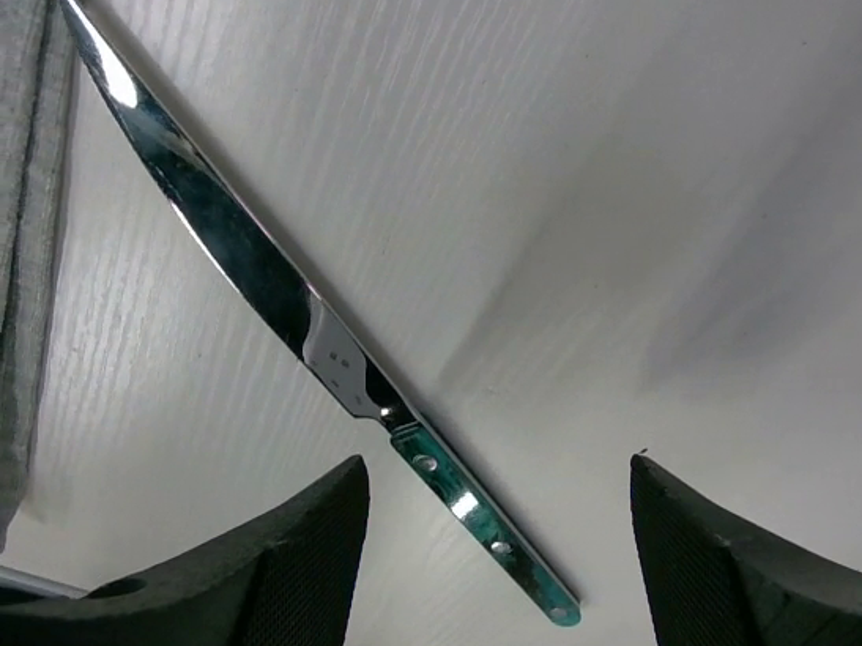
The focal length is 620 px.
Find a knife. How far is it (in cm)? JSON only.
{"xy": [268, 285], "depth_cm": 15.2}
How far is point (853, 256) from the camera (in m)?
0.142
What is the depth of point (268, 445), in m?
0.198
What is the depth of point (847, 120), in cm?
12.2
